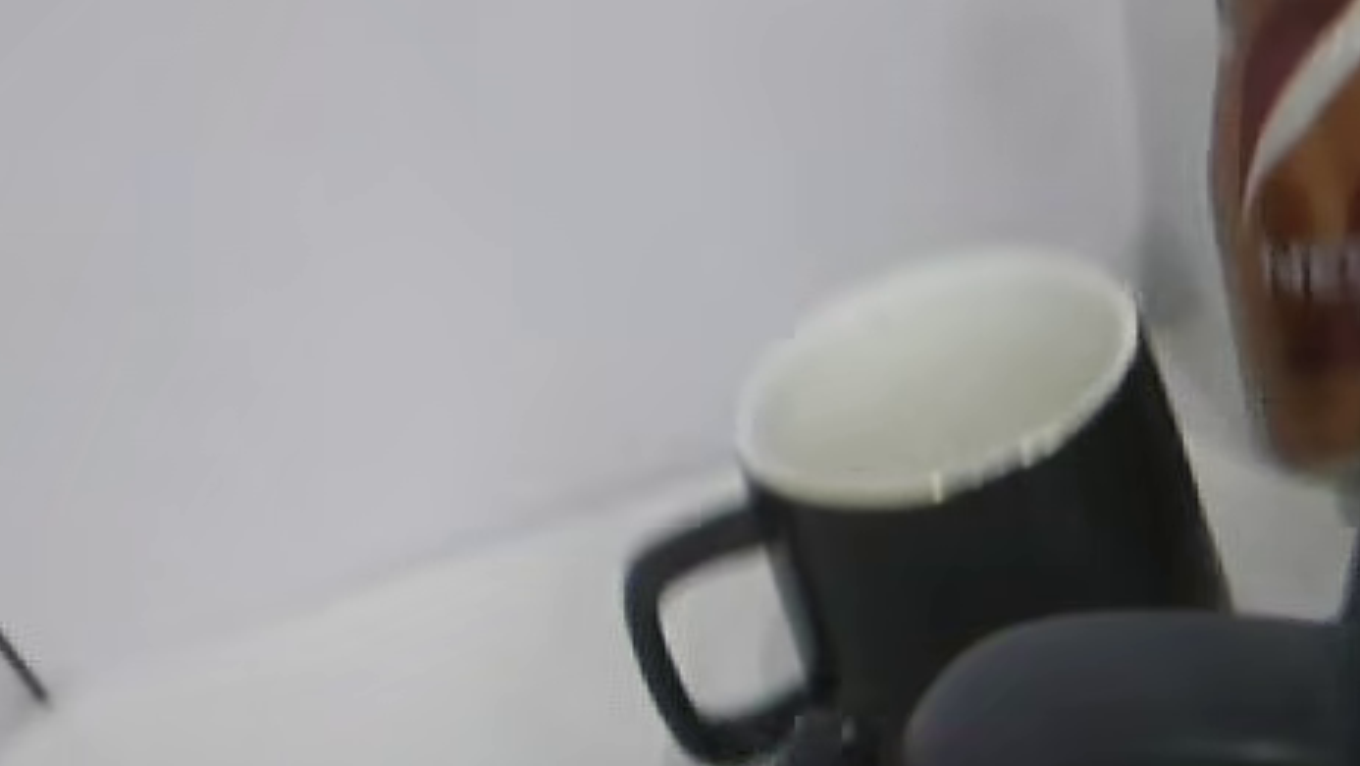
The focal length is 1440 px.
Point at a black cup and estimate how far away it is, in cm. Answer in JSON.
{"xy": [958, 363], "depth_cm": 30.8}
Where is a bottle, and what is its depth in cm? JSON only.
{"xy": [1337, 154], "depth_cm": 30.7}
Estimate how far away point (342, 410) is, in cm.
41.7
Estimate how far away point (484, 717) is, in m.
0.369
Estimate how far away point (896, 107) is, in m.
0.400
